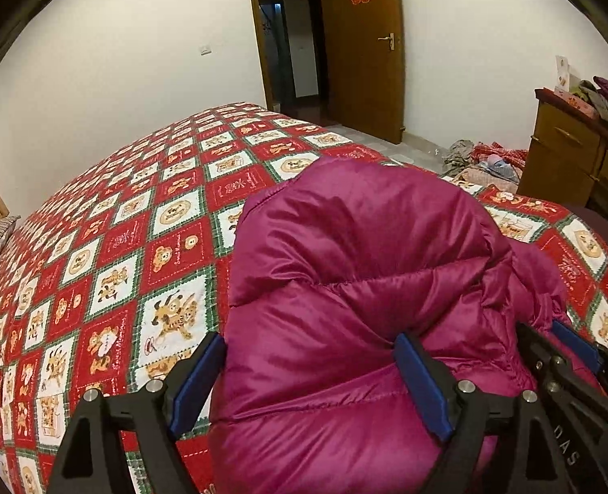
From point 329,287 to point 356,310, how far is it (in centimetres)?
1.5

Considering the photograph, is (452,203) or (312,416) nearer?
(312,416)

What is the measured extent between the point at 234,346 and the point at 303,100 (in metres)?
4.218

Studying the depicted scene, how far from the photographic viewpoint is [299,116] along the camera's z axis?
303.3 cm

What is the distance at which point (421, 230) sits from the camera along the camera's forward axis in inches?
4.11

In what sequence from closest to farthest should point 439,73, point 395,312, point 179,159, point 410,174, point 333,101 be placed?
1. point 395,312
2. point 410,174
3. point 179,159
4. point 439,73
5. point 333,101

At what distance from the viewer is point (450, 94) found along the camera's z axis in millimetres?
1304

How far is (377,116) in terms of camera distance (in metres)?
2.011

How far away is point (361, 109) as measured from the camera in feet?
6.997

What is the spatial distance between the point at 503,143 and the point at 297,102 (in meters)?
3.217

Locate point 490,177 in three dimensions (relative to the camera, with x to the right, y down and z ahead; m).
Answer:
(0.989, -0.397, 1.025)

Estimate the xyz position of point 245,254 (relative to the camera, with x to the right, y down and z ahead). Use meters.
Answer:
(-0.029, 0.003, 0.123)

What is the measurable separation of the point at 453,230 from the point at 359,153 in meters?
0.317

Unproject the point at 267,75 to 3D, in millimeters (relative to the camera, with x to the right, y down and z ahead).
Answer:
(-326, -1529, 1812)

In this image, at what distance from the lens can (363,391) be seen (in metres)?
0.083

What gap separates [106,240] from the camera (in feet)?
1.000

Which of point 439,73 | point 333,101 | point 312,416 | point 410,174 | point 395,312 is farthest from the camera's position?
point 333,101

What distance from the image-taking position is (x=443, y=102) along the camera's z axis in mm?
1405

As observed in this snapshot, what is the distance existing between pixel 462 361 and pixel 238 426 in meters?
0.096

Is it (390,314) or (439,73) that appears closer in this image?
(390,314)

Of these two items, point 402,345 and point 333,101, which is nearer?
point 402,345

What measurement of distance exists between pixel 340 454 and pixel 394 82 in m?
2.228

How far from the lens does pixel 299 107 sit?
11.581 feet
